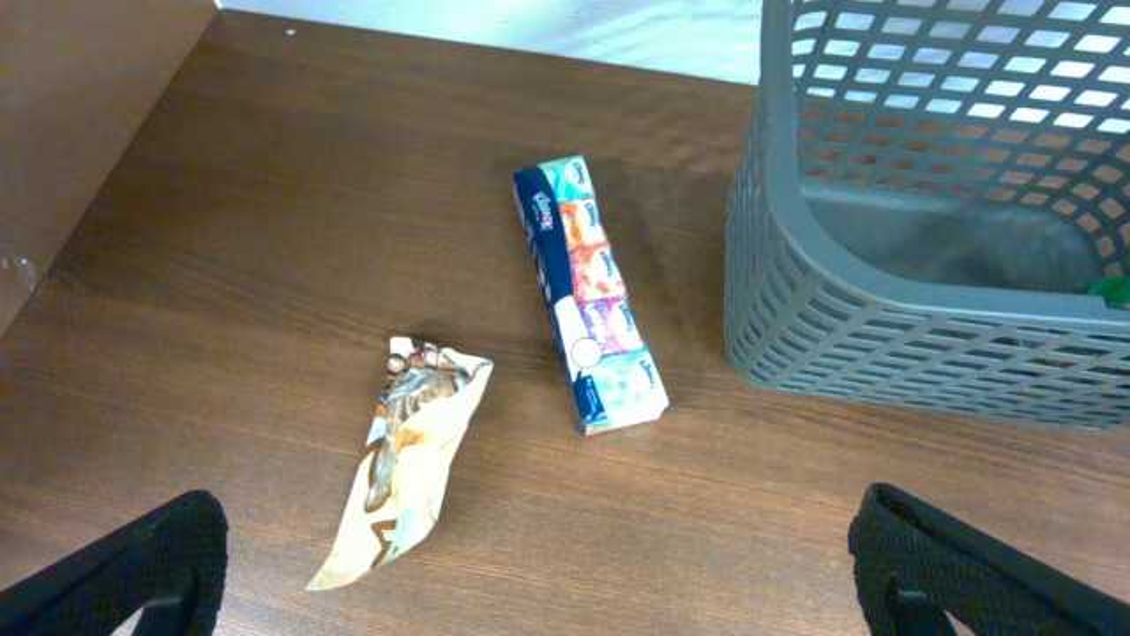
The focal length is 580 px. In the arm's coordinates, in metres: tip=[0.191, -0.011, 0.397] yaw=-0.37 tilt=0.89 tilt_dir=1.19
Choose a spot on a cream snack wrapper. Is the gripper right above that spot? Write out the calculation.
Cream snack wrapper: at (436, 378)
Where the gripper would land: (555, 572)
Error right in the image: about -0.102 m
Error up in the image: about 0.146 m
Image right, in the arm's axes = (cos(yaw), sin(yaw)) = (cos(-0.37), sin(-0.37)) = (0.932, -0.362)
Image up, in the arm's axes = (-sin(yaw), cos(yaw)) = (0.362, 0.932)
Move = error right * image right + error up * image up = -0.102 * (0.932, -0.362) + 0.146 * (0.362, 0.932) = (-0.042, 0.173) m
Goal = tip + move = (0.191, -0.011) + (-0.042, 0.173) = (0.149, 0.162) m
Length of the move = sqrt((-0.042)^2 + 0.173^2) = 0.178 m
Lined up (within 0.02 m)? 0.178 >= 0.02, so no
